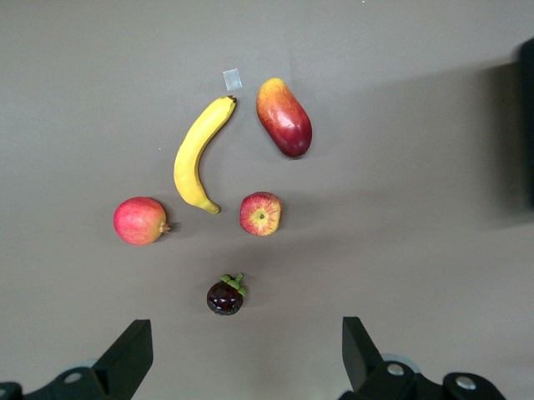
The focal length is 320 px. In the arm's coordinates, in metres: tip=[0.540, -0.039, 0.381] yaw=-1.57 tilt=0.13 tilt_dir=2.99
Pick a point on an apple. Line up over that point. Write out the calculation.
Apple: pixel (260, 213)
Where the gripper would land: (267, 195)
Gap right in the image ≈ -0.010 m
Gap up in the image ≈ -0.025 m
Image right, in the arm's axes = (cos(yaw), sin(yaw)) = (cos(-1.57), sin(-1.57)) = (0.001, -1.000)
Image up, in the arm's axes = (-sin(yaw), cos(yaw)) = (1.000, 0.001)
Move = gap right × image right + gap up × image up = -0.010 × (0.001, -1.000) + (-0.025) × (1.000, 0.001) = (-0.025, 0.010) m
New position = tip + move = (0.540, -0.039) + (-0.025, 0.010) = (0.515, -0.029) m
Distance to move = √((-0.025)² + 0.010²) = 0.027 m
Lined up before the move (within 0.02 m)? 0.027 ≥ 0.02, so no
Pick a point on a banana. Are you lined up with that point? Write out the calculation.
Banana: pixel (198, 155)
Where the gripper would land: (267, 195)
Gap right in the image ≈ -0.107 m
Gap up in the image ≈ 0.062 m
Image right, in the arm's axes = (cos(yaw), sin(yaw)) = (cos(-1.57), sin(-1.57)) = (0.001, -1.000)
Image up, in the arm's axes = (-sin(yaw), cos(yaw)) = (1.000, 0.001)
Move = gap right × image right + gap up × image up = -0.107 × (0.001, -1.000) + 0.062 × (1.000, 0.001) = (0.062, 0.107) m
New position = tip + move = (0.540, -0.039) + (0.062, 0.107) = (0.602, 0.068) m
Distance to move = √(0.062² + 0.107²) = 0.124 m
Lined up (within 0.02 m)? 0.124 ≥ 0.02, so no
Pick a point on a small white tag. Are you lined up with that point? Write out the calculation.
Small white tag: pixel (234, 79)
Where the gripper would land: (267, 195)
Gap right in the image ≈ -0.049 m
Gap up in the image ≈ 0.178 m
Image right, in the arm's axes = (cos(yaw), sin(yaw)) = (cos(-1.57), sin(-1.57)) = (0.001, -1.000)
Image up, in the arm's axes = (-sin(yaw), cos(yaw)) = (1.000, 0.001)
Move = gap right × image right + gap up × image up = -0.049 × (0.001, -1.000) + 0.178 × (1.000, 0.001) = (0.178, 0.049) m
New position = tip + move = (0.540, -0.039) + (0.178, 0.049) = (0.718, 0.010) m
Distance to move = √(0.178² + 0.049²) = 0.185 m
Lined up (within 0.02 m)? 0.185 ≥ 0.02, so no
